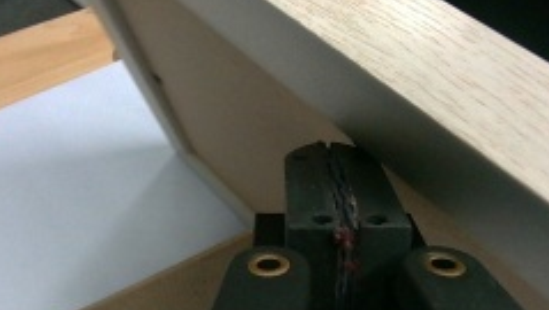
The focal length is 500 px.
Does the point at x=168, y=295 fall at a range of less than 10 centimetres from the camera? no
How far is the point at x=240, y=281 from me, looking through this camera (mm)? The point at x=240, y=281 sits about 69 millimetres away.
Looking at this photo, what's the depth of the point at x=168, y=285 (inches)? About 9.3 inches from the camera.
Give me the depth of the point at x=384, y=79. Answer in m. About 0.094 metres.
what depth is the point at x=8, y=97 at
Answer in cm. I'd say 34.9 centimetres.
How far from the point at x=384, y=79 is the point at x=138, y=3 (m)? Somewhere around 0.134 metres.
